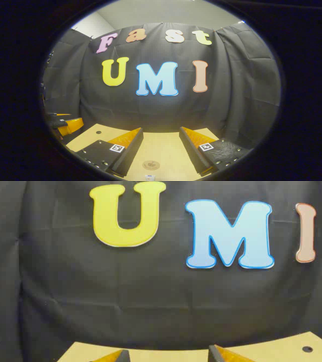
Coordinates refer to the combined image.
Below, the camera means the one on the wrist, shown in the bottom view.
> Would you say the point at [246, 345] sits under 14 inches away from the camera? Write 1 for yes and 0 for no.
0
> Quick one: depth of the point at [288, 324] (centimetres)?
About 70.6 centimetres.
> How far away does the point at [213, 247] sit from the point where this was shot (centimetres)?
The depth is 71.4 centimetres.
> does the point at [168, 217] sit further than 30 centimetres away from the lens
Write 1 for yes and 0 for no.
1
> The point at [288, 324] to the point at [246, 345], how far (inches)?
My estimate is 11.6 inches.
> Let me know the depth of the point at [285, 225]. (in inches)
The point at [285, 225] sits about 25.7 inches away.
